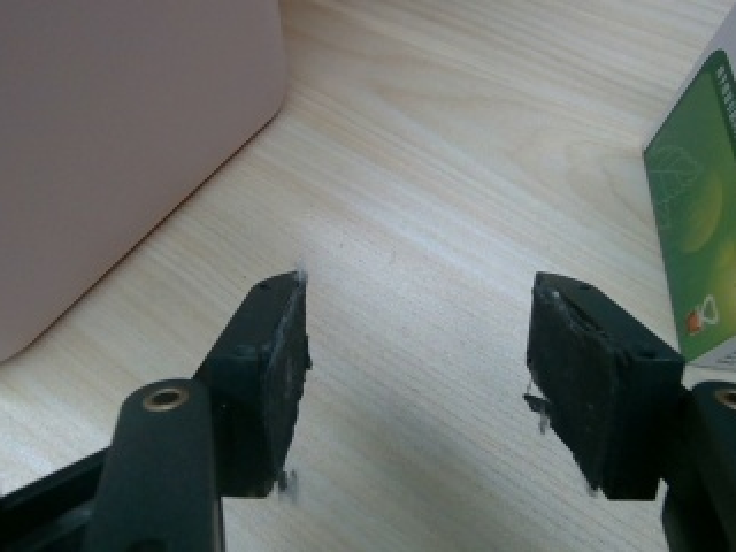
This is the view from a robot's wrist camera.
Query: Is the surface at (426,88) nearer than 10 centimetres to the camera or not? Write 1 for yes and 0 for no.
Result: 0
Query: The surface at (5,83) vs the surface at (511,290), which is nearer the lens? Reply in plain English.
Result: I'd say the surface at (5,83).
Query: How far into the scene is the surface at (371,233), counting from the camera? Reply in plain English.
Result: It's 16.2 centimetres away.
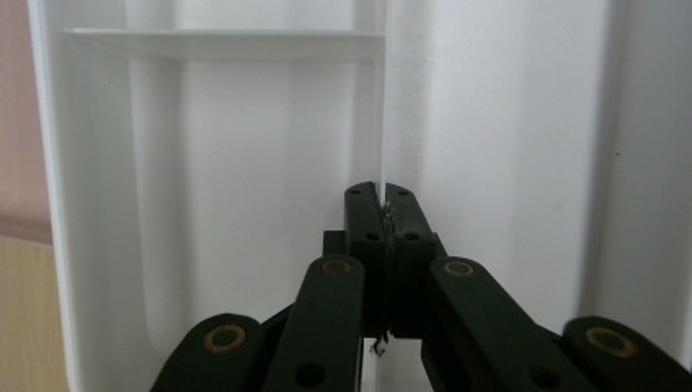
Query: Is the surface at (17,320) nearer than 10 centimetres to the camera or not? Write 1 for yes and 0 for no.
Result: 0
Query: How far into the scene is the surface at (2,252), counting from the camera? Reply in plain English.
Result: It's 30.1 centimetres away.
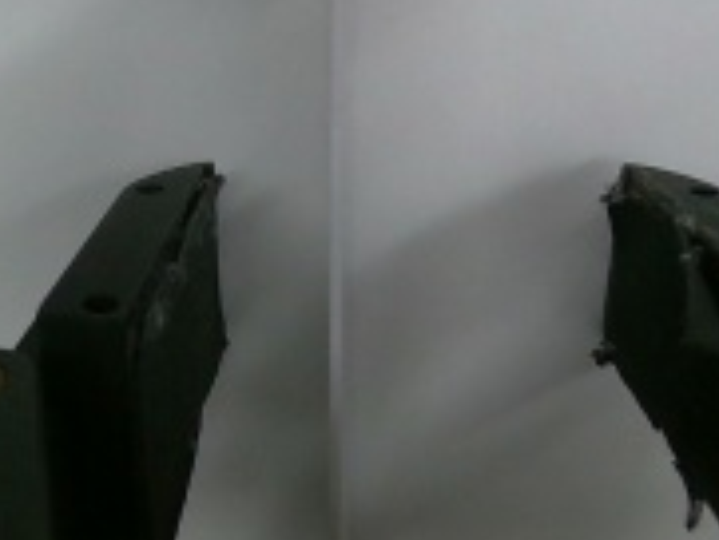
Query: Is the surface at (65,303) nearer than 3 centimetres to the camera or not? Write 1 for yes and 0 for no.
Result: 0
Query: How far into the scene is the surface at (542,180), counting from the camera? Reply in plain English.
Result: It's 14.9 centimetres away.
